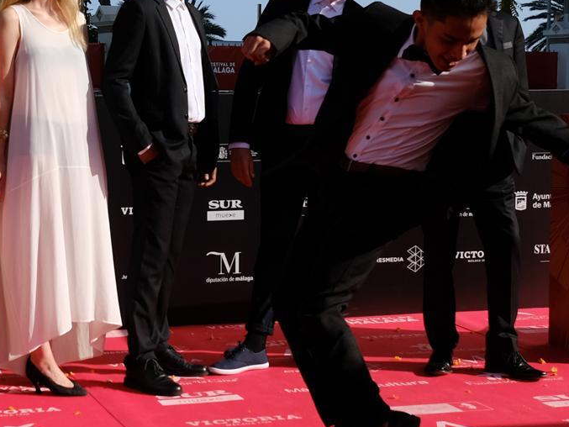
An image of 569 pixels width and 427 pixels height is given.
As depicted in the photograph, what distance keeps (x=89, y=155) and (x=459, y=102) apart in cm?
170

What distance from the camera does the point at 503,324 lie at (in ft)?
16.1

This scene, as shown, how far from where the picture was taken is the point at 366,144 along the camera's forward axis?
10.8 ft

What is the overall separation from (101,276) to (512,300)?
1871mm

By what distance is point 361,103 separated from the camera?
3.32m

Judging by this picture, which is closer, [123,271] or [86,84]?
[86,84]

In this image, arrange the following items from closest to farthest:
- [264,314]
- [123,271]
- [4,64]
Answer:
[4,64] → [264,314] → [123,271]

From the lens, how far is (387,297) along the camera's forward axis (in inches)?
250

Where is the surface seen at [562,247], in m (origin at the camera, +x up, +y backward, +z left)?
(-0.17, -5.36, -1.37)

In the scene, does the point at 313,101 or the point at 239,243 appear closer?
the point at 313,101

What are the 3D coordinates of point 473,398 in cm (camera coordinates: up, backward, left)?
(-75, -446, -77)

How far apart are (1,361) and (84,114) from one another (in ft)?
3.46

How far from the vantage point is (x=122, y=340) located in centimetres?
571

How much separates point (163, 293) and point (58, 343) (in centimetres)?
50

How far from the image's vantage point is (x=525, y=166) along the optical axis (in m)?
6.41

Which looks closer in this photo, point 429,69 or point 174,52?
point 429,69

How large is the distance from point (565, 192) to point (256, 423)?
214 centimetres

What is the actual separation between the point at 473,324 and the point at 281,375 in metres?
1.64

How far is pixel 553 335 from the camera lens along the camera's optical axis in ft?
18.1

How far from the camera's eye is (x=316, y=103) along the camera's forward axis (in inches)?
186

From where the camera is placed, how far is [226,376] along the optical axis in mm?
4831

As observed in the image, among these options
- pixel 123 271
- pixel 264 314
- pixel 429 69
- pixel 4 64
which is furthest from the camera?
pixel 123 271

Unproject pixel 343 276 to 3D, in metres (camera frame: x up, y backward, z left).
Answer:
(-0.19, -3.25, -0.18)
